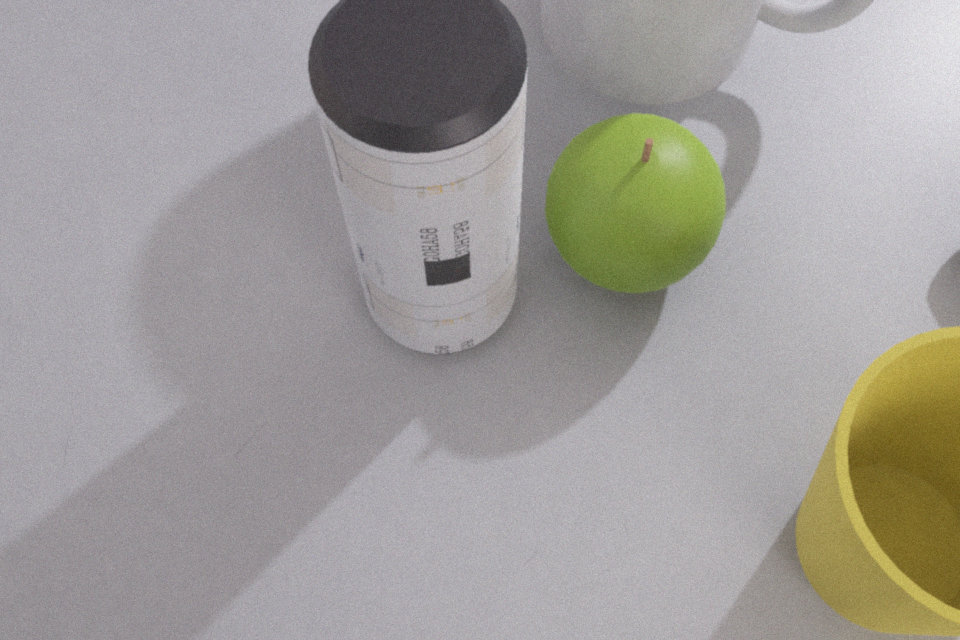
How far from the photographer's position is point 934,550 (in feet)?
1.087

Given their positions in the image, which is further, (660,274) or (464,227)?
(660,274)

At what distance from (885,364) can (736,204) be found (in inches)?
5.01

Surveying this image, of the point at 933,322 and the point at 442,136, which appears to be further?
the point at 933,322

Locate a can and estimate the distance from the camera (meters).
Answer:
(427, 159), 0.248 meters

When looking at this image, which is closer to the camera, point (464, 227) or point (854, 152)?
point (464, 227)

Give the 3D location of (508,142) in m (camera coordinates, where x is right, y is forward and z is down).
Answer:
(0.007, 0.262, -0.044)

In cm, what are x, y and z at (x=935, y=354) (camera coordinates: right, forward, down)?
(12.2, 28.2, 0.9)

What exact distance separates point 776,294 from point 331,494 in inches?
6.64

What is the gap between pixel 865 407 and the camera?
0.960 ft

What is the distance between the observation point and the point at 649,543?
337 millimetres

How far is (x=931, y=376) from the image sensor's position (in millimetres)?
293

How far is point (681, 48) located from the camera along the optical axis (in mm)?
375

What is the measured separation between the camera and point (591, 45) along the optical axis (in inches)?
15.20

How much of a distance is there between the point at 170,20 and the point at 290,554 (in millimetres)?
223

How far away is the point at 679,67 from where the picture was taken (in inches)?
15.16

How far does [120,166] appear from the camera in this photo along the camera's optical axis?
1.299 ft

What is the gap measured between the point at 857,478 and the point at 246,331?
0.690 feet
